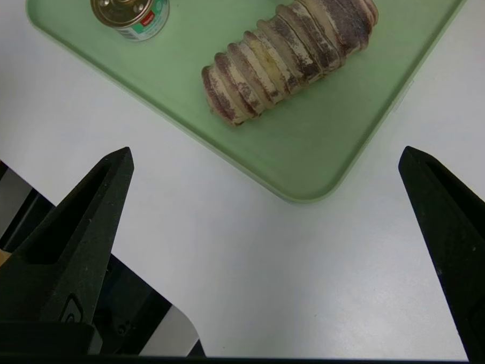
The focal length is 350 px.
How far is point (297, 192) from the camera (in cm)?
30.3
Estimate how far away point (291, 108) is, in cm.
30.8
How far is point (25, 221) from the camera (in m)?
0.499
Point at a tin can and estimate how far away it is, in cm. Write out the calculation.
Pixel: (128, 0)
Edges: (92, 9), (168, 9)
Apparent size = 168 - 92 = 76 px
True size ≈ 7.0 cm
Depth = focal length · true size / apparent size = 350 · 7.0 / 76 = 32.2 cm
